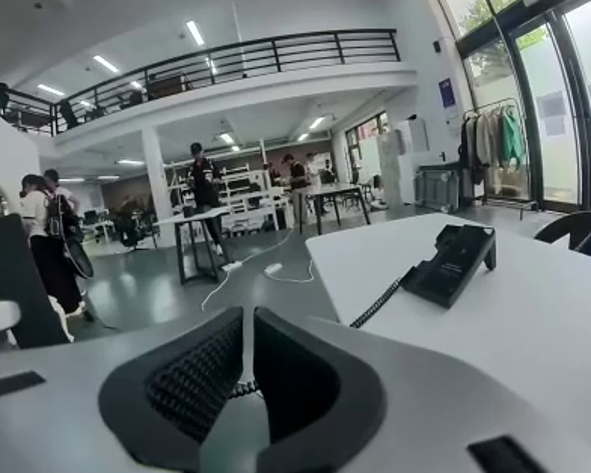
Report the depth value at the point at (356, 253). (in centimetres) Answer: roughly 68.2 centimetres
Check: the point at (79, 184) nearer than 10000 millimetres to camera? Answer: yes
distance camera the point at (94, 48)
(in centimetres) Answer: roughly 329.3 centimetres
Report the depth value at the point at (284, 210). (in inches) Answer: roughly 189.5 inches
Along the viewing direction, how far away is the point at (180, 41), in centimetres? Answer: roughly 439.0 centimetres
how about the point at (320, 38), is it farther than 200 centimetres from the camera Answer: yes
